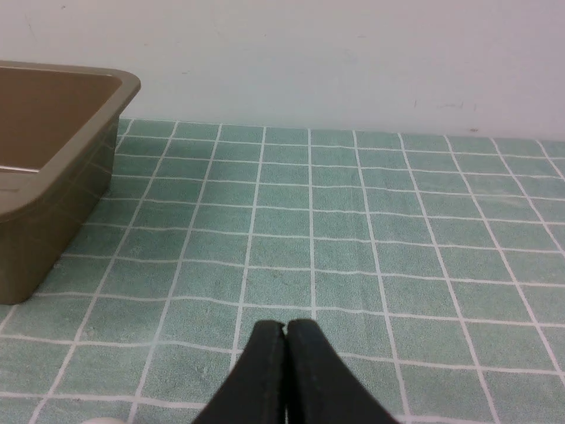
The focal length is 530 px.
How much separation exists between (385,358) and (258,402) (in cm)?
25.9

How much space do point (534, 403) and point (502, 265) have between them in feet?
0.42

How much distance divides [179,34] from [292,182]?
7.57 inches

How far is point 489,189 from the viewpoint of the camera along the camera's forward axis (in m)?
0.51

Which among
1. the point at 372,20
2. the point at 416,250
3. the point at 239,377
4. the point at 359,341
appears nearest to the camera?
the point at 239,377

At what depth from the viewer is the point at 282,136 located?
571 millimetres

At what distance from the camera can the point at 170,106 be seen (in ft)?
1.92

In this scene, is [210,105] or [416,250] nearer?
[416,250]

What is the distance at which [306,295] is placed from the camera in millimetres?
368

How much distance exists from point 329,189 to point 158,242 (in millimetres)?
169

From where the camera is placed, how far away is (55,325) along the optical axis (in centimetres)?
32.9

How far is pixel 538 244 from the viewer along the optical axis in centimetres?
44.1

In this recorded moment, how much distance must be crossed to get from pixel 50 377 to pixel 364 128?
1.393 feet

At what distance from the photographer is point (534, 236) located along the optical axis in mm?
450

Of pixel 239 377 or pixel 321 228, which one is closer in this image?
pixel 239 377

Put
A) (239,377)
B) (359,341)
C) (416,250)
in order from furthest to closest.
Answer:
(416,250)
(359,341)
(239,377)

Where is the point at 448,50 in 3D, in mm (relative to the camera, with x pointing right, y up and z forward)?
(167, 163, 552)

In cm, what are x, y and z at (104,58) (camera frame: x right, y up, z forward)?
(-18.6, 16.0, 55.2)

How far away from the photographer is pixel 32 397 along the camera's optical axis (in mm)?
283

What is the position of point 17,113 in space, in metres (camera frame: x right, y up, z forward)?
(-0.219, 0.082, 0.435)

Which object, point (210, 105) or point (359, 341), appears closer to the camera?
point (359, 341)

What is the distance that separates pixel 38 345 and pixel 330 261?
0.682ft

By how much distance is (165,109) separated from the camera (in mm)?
588
